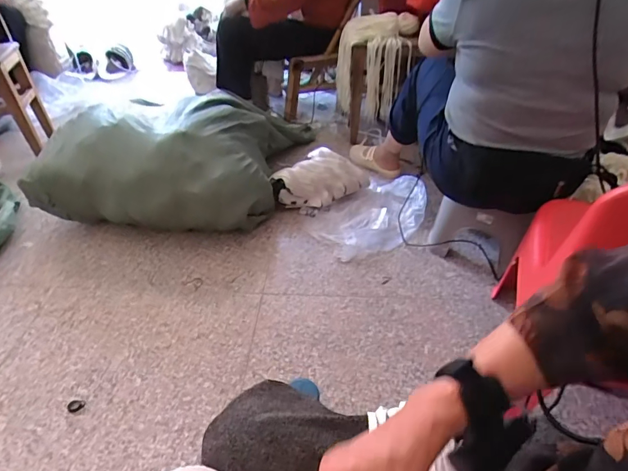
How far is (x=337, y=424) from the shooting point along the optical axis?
42.0 centimetres

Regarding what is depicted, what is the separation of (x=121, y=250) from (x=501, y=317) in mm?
1122

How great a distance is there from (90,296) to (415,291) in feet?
2.95

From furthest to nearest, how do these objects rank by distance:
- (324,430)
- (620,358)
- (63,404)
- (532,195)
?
(532,195) > (63,404) > (324,430) > (620,358)

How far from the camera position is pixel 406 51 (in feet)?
5.47

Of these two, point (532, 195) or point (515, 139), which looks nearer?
point (515, 139)

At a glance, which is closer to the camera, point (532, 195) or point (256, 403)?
point (256, 403)

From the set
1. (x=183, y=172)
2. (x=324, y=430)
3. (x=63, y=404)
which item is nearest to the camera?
(x=324, y=430)

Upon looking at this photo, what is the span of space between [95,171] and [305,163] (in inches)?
25.49

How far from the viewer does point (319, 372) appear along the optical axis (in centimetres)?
96.3

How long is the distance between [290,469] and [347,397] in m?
0.55

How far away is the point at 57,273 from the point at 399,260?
1.01 m

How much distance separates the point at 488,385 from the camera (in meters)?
0.33

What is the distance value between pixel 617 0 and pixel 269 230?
3.290 feet

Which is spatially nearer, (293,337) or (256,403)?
(256,403)

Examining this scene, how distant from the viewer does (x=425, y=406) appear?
0.32 metres

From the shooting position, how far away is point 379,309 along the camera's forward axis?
1.10 m

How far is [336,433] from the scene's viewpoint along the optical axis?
41.3 cm

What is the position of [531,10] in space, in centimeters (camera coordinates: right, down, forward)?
(43.2, -44.9, 82.8)

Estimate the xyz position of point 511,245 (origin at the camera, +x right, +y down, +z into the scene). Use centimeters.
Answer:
(57.3, 3.0, 120.8)

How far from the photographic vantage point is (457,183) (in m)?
1.03

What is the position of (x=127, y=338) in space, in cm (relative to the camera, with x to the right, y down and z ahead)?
(-46.5, 25.8, 104.3)

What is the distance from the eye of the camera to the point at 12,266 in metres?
1.25
